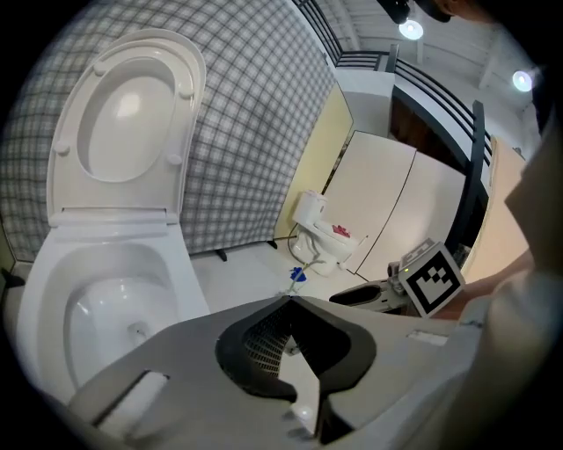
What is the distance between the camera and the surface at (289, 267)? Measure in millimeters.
Depth: 1126 mm.
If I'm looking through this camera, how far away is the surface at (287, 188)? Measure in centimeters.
About 111.8 cm.
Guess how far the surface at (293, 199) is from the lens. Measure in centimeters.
Close to 127.4 cm.
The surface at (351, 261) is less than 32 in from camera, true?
no
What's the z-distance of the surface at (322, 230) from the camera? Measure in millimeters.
The camera is 1119 mm from the surface at (322, 230).
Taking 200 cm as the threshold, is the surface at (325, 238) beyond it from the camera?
no
